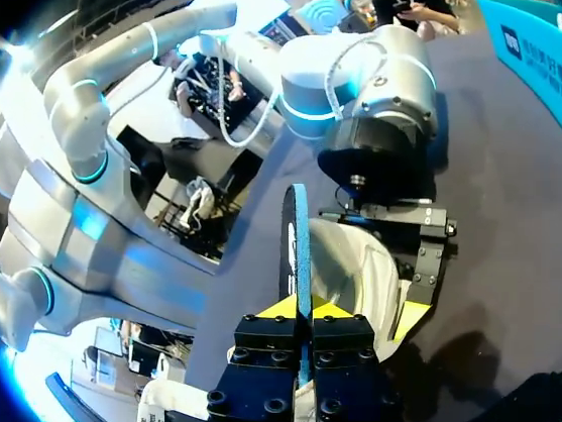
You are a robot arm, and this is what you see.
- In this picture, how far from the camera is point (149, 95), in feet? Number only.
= 7.6
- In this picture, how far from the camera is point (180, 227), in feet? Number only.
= 7.4
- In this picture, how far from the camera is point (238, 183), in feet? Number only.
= 8.7
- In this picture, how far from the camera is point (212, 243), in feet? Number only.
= 7.2
